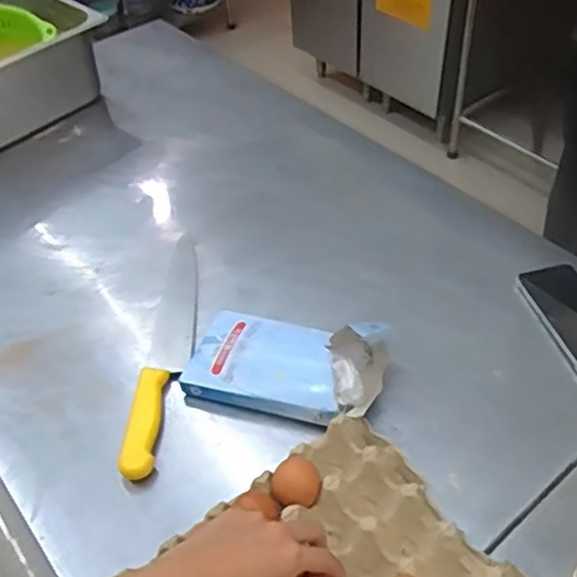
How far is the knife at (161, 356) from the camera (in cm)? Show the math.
Edge pixels: (195, 244), (129, 482)
True size across the line of sight ~ 29.3 cm
Size in pixels = sqrt((195 - 129)**2 + (482 - 244)**2) = 247 px
Focal length ~ 660 px
Distance from the camera = focal length * true size / size in pixels = 660 * 29.3 / 247 = 78.3 cm
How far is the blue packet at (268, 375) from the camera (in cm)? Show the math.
Edge pixels: (179, 375), (338, 411)
True size across the line of sight ~ 17.5 cm
Size in pixels = sqrt((338 - 179)**2 + (411 - 375)**2) = 163 px
Distance from the camera = focal length * true size / size in pixels = 660 * 17.5 / 163 = 70.9 cm
